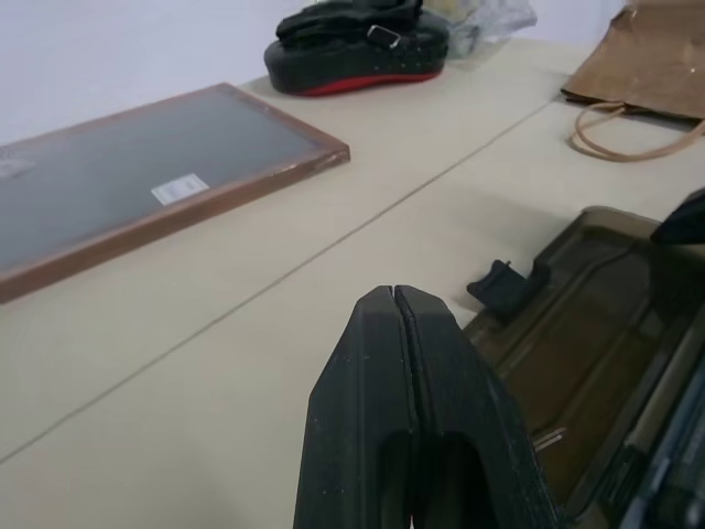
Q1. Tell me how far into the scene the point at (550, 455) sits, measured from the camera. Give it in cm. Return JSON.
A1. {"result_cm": 17.0}

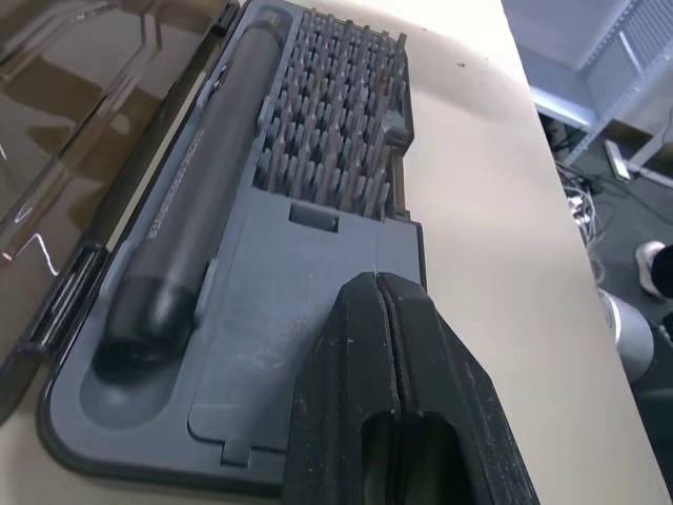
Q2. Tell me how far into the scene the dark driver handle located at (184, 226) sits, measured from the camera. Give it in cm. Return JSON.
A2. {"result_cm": 10.1}

